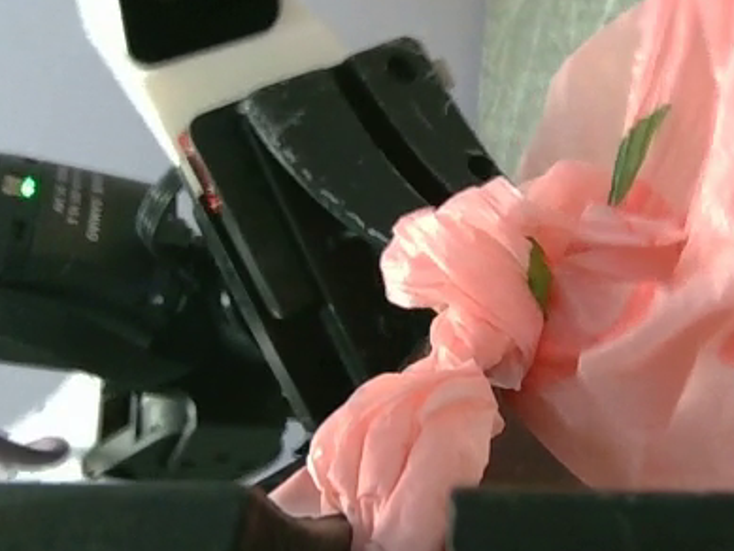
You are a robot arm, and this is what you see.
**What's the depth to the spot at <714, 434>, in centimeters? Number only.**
12.1

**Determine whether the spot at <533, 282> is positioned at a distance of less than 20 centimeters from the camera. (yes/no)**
Yes

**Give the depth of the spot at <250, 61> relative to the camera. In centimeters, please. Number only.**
19.2

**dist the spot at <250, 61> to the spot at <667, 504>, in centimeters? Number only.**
17.7

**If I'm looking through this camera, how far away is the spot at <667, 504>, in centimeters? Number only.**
3.2

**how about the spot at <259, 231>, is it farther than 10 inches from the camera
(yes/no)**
No

